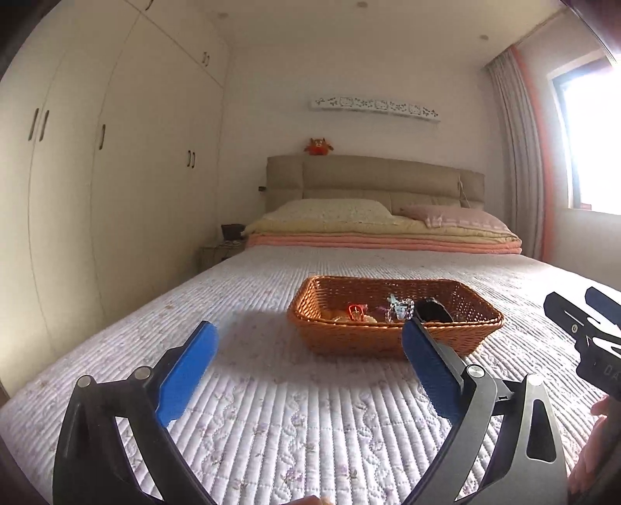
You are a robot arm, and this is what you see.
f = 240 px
- wicker basket position in the image: (349, 342)
- the surface at (323, 110) z distance from camera (centimeters): 179
